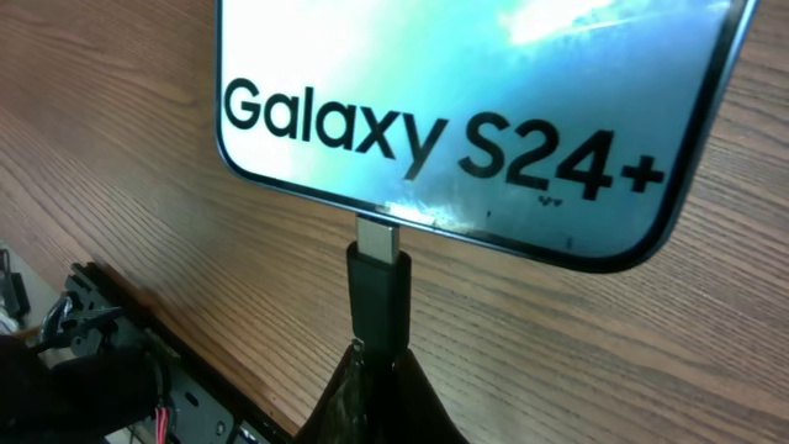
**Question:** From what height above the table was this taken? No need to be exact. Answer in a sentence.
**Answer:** The camera is 269 mm above the table.

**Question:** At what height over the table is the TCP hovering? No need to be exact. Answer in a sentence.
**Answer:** The tool tip's height over the table is 180 mm.

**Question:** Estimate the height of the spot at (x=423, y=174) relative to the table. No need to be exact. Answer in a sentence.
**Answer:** The spot at (x=423, y=174) is 210 mm above the table.

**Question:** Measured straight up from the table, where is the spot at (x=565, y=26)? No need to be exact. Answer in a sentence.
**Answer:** The spot at (x=565, y=26) is 214 mm above the table.

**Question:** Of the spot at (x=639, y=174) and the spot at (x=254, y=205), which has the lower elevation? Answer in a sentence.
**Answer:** The one that's lower is the spot at (x=254, y=205).

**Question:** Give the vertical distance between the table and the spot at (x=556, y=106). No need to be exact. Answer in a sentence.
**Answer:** The spot at (x=556, y=106) is 212 mm above the table.

